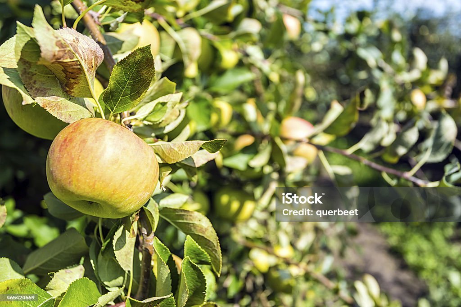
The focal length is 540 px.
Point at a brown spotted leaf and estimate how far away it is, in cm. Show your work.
Pixel: (68, 55)
Edge pixels: (34, 11), (92, 95)
Size in pixels = sqrt((92 - 34)**2 + (95 - 11)**2) = 102 px
True size ~ 6.9 cm
Depth = focal length * true size / size in pixels = 540 * 6.9 / 102 = 36.5 cm
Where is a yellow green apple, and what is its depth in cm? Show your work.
Pixel: (101, 168)
Edge pixels: (49, 150), (155, 188)
Size in pixels = sqrt((155 - 49)**2 + (188 - 150)**2) = 113 px
True size ~ 7.9 cm
Depth = focal length * true size / size in pixels = 540 * 7.9 / 113 = 37.8 cm
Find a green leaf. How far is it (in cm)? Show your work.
Pixel: (44, 80)
Edge pixels: (17, 26), (72, 122)
Size in pixels = sqrt((72 - 17)**2 + (122 - 26)**2) = 111 px
True size ~ 7.6 cm
Depth = focal length * true size / size in pixels = 540 * 7.6 / 111 = 37.0 cm
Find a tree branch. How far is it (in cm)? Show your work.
Pixel: (371, 164)
Edge pixels: (303, 140), (428, 183)
Size in pixels = sqrt((428 - 303)**2 + (183 - 140)**2) = 132 px
True size ~ 16.9 cm
Depth = focal length * true size / size in pixels = 540 * 16.9 / 132 = 69.1 cm
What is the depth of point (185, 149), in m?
0.413
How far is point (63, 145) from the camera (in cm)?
37.4
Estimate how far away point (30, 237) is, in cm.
73.7
